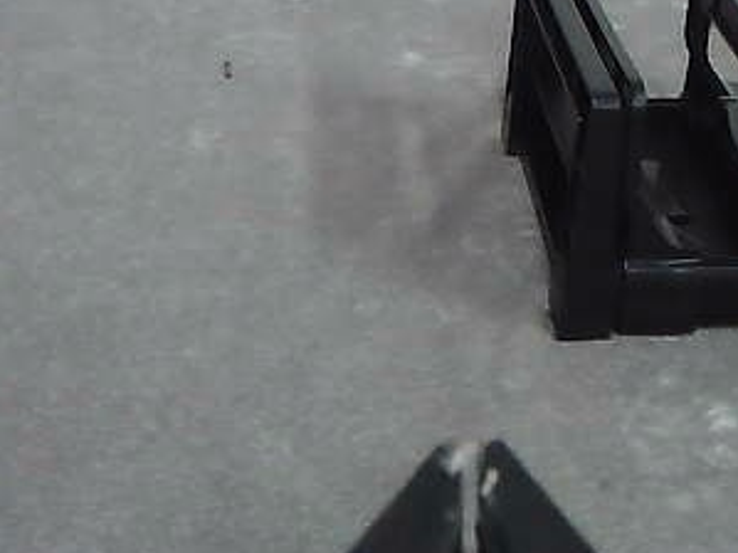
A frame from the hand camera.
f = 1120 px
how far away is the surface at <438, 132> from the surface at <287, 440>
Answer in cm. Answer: About 17.0 cm.
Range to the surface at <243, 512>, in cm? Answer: About 27.3 cm.
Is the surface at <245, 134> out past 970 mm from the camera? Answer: No.
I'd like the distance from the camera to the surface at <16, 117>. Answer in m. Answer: About 0.425 m.
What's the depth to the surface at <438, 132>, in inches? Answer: About 16.6 in.
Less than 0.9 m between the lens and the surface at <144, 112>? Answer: Yes.
